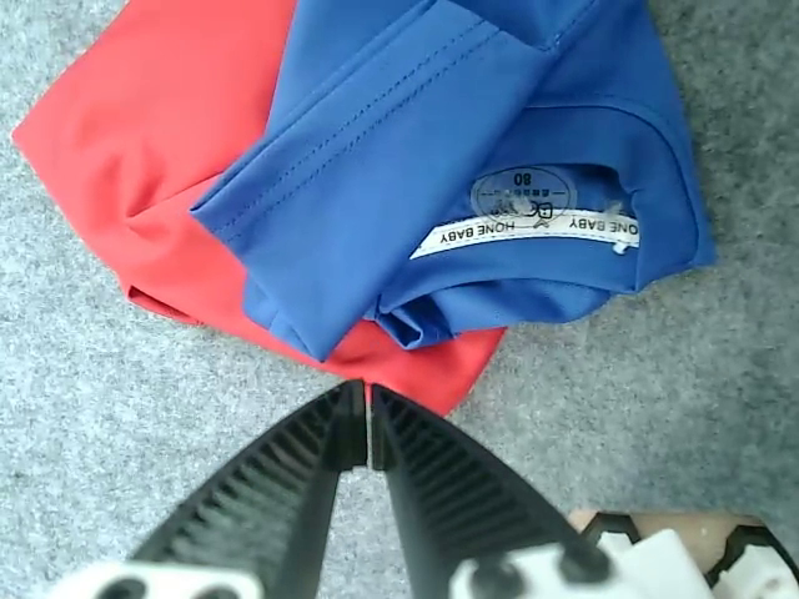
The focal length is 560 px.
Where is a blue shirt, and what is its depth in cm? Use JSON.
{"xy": [412, 164], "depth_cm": 18.3}
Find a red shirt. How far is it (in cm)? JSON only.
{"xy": [137, 164], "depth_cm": 20.9}
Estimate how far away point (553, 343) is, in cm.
22.6
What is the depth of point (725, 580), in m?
0.229
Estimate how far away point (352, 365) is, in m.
0.218
